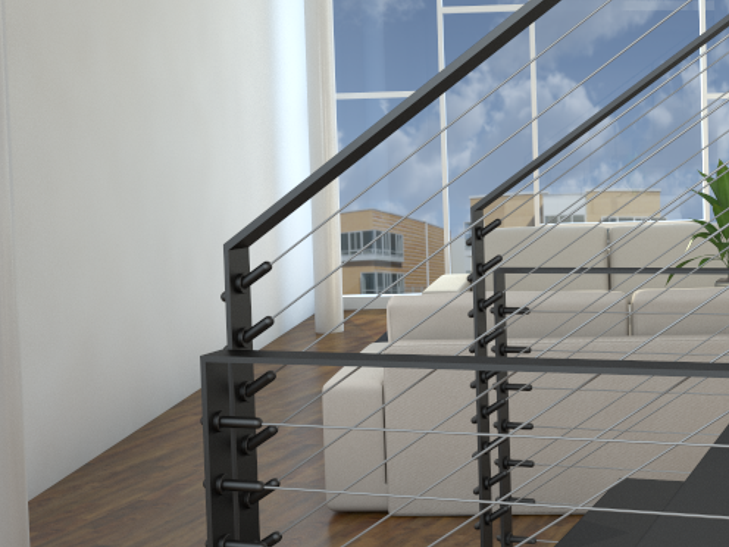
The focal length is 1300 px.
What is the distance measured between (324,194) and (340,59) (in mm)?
1314

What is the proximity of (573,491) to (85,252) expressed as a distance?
1781 millimetres

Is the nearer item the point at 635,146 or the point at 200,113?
the point at 200,113

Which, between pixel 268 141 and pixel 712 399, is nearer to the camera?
pixel 712 399

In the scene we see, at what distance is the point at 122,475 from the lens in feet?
13.2

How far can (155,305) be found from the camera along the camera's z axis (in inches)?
192

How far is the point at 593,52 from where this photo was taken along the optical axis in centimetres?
759

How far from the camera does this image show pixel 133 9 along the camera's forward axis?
4675 mm

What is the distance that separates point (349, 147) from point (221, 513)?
1.53 ft

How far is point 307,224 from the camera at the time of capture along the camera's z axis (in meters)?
7.64

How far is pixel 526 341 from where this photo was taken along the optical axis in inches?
130

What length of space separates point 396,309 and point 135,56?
70.2 inches

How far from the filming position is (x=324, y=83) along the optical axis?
267 inches

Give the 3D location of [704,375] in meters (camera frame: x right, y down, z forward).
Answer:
(0.35, 0.11, 1.32)

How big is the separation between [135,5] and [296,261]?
9.11ft

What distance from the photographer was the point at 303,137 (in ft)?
24.8

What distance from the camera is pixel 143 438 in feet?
14.8

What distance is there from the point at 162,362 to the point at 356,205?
122 inches

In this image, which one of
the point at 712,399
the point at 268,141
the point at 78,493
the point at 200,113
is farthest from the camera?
the point at 268,141

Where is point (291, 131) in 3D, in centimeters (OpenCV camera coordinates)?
(-40, -78, 724)

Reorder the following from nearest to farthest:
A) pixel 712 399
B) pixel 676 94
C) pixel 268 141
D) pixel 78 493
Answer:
pixel 712 399, pixel 78 493, pixel 268 141, pixel 676 94

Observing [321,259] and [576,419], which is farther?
[321,259]

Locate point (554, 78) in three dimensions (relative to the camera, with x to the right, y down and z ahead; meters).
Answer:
(1.13, -1.16, 7.64)
